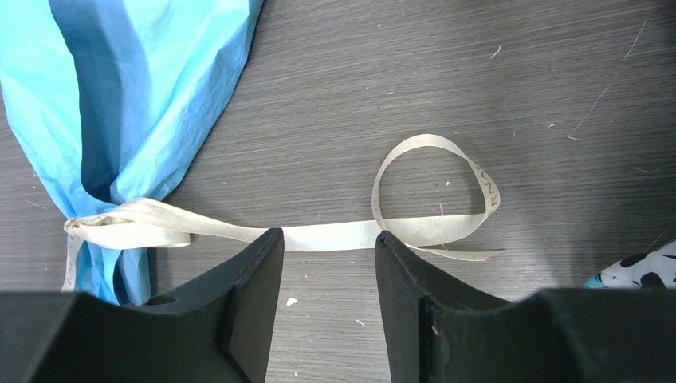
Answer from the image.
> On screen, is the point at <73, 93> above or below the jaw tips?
The point at <73, 93> appears above the jaw tips in the 2D image.
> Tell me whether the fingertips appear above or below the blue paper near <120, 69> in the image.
In the image, the fingertips are below the blue paper near <120, 69>.
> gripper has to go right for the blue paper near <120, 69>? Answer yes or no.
no
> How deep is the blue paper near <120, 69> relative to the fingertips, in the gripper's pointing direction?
0.197 meters along the approach axis.
